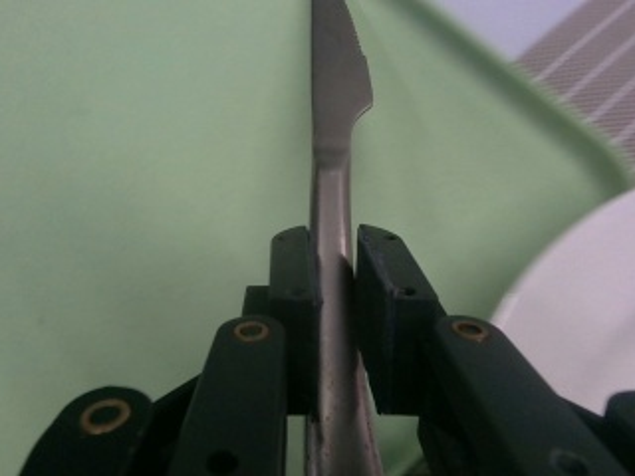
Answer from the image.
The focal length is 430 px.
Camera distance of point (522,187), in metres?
0.164 m

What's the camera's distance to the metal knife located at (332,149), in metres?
0.153 m

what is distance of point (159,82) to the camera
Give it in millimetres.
184 mm

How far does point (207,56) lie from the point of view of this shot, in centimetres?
18.5 cm

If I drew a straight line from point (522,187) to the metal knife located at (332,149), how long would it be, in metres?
0.073 m

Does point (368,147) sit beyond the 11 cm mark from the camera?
Yes

